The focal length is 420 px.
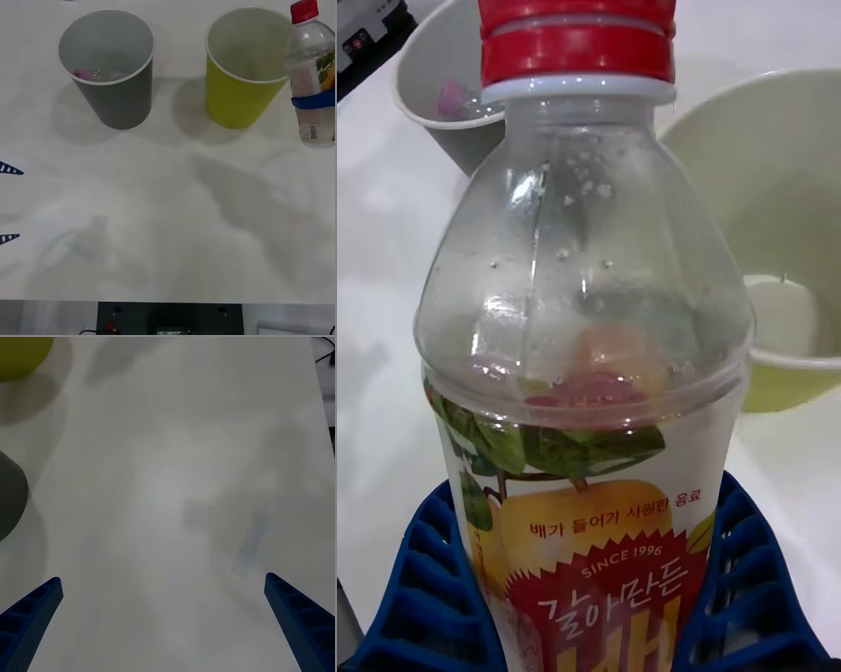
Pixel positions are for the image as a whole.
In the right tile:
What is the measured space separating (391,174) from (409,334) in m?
0.32

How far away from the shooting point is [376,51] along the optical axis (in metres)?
1.95

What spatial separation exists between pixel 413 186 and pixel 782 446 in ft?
2.12

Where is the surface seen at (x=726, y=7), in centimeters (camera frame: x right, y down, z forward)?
(22.0, -51.7, 63.5)

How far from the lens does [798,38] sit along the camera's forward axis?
573 mm

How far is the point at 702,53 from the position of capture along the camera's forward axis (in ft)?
2.01

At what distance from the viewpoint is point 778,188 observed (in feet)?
1.16

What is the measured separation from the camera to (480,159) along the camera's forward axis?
0.37 m

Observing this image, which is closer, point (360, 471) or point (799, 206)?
point (799, 206)

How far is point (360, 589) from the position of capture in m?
0.43

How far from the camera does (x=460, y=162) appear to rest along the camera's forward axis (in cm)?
39.7

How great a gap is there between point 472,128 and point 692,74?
0.43 meters

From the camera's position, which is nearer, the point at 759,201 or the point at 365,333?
the point at 759,201

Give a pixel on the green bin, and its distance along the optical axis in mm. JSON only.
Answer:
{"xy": [778, 241], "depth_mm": 405}

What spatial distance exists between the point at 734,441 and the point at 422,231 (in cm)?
52.0

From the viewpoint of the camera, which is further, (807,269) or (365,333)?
(365,333)

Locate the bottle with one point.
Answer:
(589, 347)

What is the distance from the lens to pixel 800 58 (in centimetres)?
56.0

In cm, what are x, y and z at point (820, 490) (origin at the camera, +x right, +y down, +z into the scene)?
(21.4, 13.8, 37.1)
